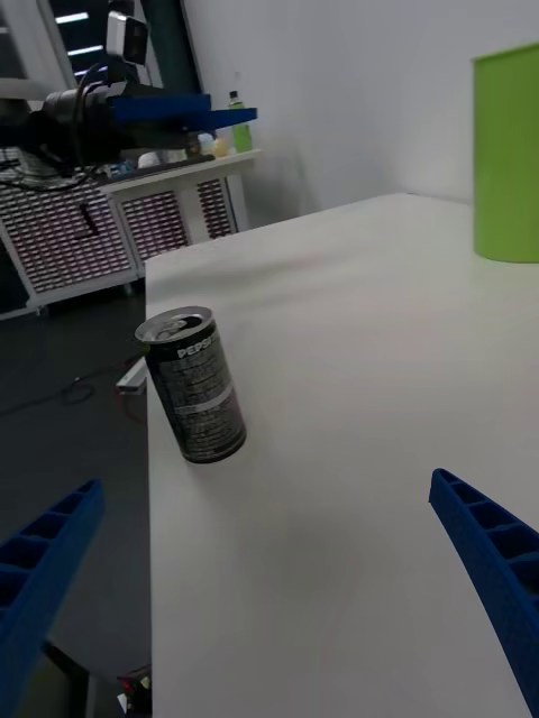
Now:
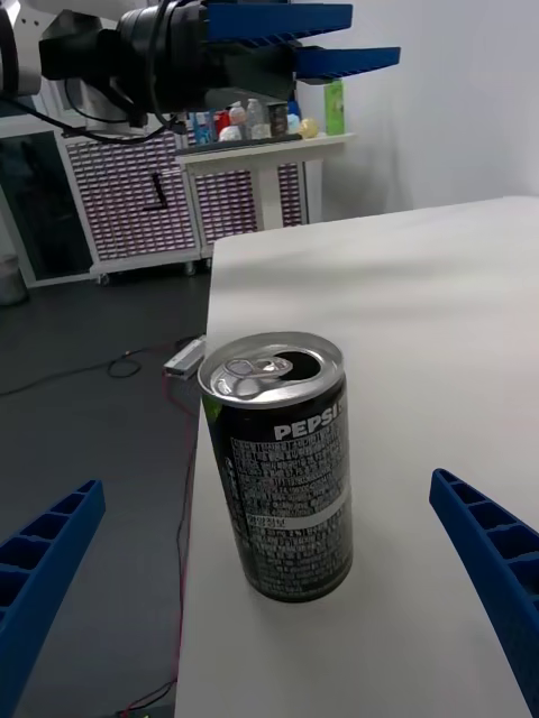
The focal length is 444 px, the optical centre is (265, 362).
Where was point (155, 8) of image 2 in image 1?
[74, 91]
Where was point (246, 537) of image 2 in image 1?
[178, 424]
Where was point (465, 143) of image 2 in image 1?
[351, 151]
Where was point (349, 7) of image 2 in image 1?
[208, 97]
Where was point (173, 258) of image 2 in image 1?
[110, 282]
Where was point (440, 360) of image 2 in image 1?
[313, 324]
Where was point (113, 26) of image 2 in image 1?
[40, 106]
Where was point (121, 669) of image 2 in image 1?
[117, 655]
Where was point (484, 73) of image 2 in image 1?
[354, 94]
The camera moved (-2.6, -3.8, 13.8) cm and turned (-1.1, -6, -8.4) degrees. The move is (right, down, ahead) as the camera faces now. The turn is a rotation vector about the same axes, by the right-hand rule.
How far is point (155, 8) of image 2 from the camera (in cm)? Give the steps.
In image 1: (74, 91)
Lens distortion: too large to triangulate
Depth ~ 37.5 cm
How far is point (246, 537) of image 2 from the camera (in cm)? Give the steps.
In image 1: (178, 424)
Lens distortion: small
With the camera's turn undone = (178, 424) rotated by (1.1, 6, 8.4) degrees = (218, 405)
Disparity in y = 405 - 537 = -132 px
Pixels from centre = 405 - 362 = 43 px
Depth = (focal length * move down - pixels from centre * move ahead) / disparity = (444 * (-3.8) - 43 * 13.8) / (-132) = (-1687.2 - 593.4) / (-132) = -2280.6 / (-132) = 17.3 cm
